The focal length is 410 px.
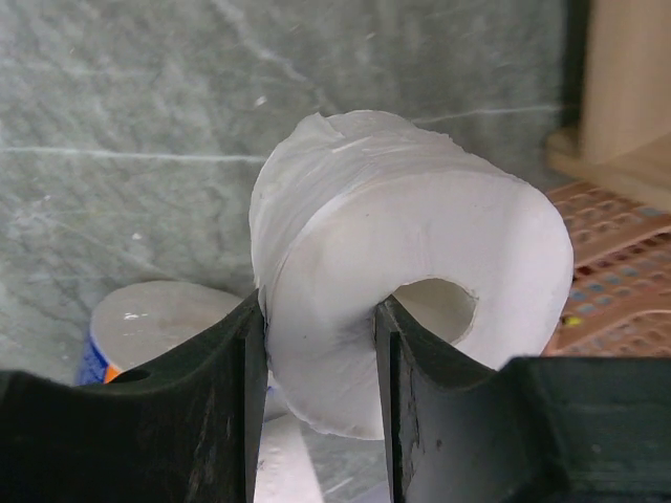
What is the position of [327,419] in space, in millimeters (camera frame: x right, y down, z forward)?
(-6, 61, 147)

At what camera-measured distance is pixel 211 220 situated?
25.6cm

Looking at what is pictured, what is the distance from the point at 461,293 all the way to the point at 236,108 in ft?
0.543

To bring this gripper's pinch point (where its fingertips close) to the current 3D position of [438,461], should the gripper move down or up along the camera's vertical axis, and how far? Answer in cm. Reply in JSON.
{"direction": "down", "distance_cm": 2.0}

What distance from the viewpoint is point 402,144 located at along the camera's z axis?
13.7 centimetres

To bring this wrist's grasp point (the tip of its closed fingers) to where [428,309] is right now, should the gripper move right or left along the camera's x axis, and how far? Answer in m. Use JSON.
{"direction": "right", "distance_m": 0.034}

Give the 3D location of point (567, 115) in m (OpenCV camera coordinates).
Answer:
(0.177, -0.105, 0.323)

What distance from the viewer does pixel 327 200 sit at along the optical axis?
0.378 feet

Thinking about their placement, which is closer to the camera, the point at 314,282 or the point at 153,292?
the point at 314,282

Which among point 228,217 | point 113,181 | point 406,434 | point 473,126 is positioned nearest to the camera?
point 406,434

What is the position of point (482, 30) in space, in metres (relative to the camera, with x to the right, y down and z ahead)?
(0.090, -0.141, 0.265)

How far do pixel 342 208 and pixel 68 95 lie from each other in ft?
0.567

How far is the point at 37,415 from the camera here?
0.115 feet

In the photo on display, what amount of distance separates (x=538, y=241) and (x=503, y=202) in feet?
0.068

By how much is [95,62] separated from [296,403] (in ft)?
0.612

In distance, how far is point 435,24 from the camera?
9.91 inches

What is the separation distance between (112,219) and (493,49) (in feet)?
0.863

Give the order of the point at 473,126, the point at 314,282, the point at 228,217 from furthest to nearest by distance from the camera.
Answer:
the point at 473,126, the point at 228,217, the point at 314,282

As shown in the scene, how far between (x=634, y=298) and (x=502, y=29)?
0.245m

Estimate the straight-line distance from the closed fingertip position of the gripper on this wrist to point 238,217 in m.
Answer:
0.134

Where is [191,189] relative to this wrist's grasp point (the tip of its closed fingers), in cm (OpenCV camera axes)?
(-8.7, -5.2, 9.3)

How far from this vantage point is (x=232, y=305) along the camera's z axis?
0.275m

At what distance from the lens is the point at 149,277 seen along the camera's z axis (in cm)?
25.8

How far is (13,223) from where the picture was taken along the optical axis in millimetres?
216

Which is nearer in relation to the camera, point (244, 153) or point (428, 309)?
point (428, 309)

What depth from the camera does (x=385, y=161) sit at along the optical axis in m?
0.124
